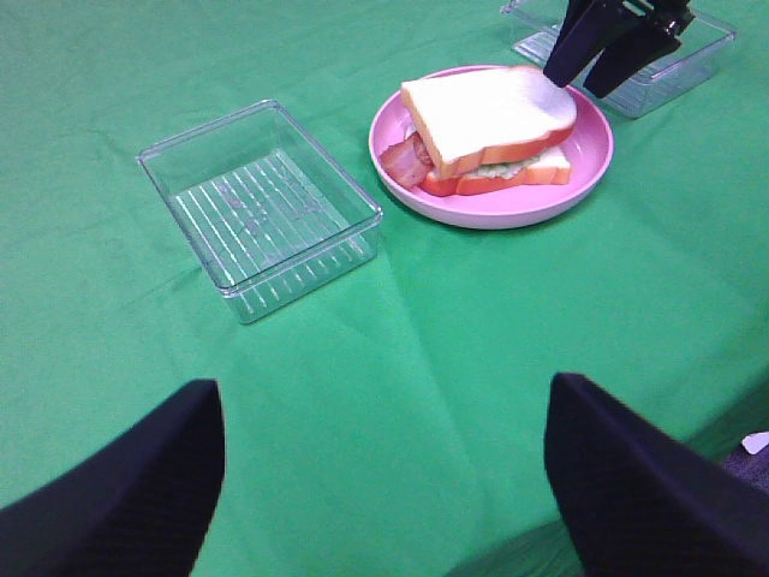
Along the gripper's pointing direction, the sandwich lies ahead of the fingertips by 0.40 m.
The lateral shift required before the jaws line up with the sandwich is 0.09 m right.
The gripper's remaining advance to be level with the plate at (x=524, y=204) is 0.38 m.
